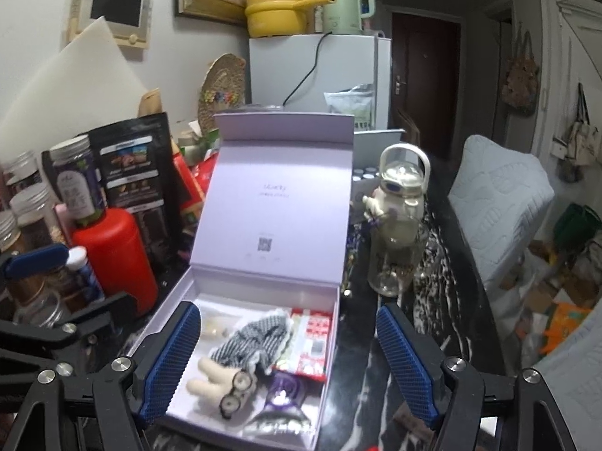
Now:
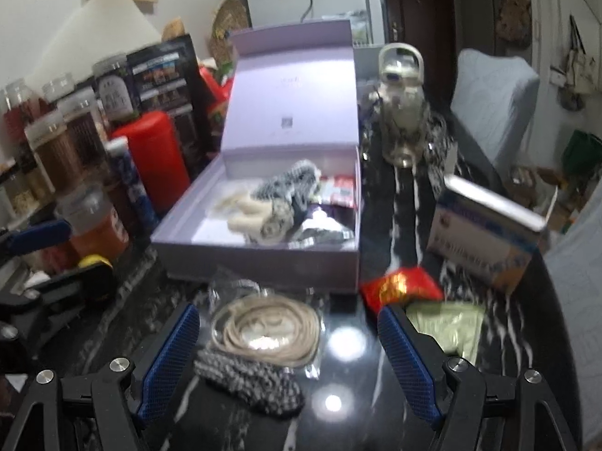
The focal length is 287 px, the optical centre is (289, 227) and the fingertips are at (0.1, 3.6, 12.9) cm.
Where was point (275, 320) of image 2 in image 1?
out of view
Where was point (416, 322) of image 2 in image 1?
out of view
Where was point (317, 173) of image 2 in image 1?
[290, 321]
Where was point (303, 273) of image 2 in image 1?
out of view
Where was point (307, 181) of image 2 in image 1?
[276, 337]
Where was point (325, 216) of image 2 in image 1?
[287, 396]
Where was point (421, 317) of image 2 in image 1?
out of view
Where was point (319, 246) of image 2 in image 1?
[276, 438]
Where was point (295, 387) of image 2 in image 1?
out of view
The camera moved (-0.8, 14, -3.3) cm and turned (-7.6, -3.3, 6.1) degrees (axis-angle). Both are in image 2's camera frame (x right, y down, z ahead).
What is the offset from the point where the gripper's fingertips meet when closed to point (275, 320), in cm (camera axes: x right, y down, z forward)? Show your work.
In image 1: out of view, so can't triangulate
Depth ≈ 24.0 cm
Right of the camera ≈ -1.2 cm
Down from the camera ≈ 8.1 cm
Offset = (right, down, depth) − fingertips = (-1.2, 8.1, 24.0) − (0.1, 3.6, 12.9) = (-1.3, 4.5, 11.1) cm
Between the fingers? no
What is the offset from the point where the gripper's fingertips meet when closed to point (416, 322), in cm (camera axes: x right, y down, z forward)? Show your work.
In image 1: out of view, so can't triangulate
Depth ≈ 22.6 cm
Right of the camera ≈ 11.3 cm
Down from the camera ≈ 8.5 cm
Offset = (right, down, depth) − fingertips = (11.3, 8.5, 22.6) − (0.1, 3.6, 12.9) = (11.2, 4.9, 9.7) cm
Between the fingers? no
